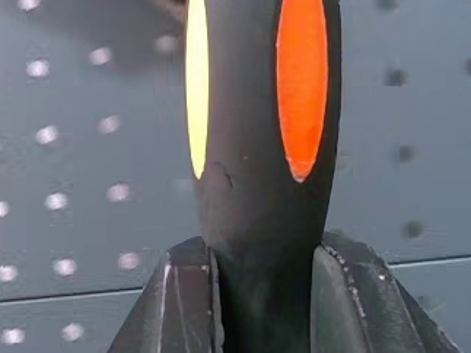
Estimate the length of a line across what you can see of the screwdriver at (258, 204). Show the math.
Real size ~ 2.0 cm
Endpoints: (199, 204), (328, 204)
Apparent size = 328 - 199 = 129 px
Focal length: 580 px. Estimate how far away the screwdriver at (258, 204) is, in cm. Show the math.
Distance from the camera = focal length * real size / apparent size = 580 * 2.0 / 129 = 9.0 cm
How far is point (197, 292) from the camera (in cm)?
7.8
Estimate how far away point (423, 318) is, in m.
0.07
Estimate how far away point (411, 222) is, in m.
0.19
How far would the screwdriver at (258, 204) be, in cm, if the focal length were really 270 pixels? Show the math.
Distance from the camera = focal length * real size / apparent size = 270 * 2.0 / 129 = 4.2 cm
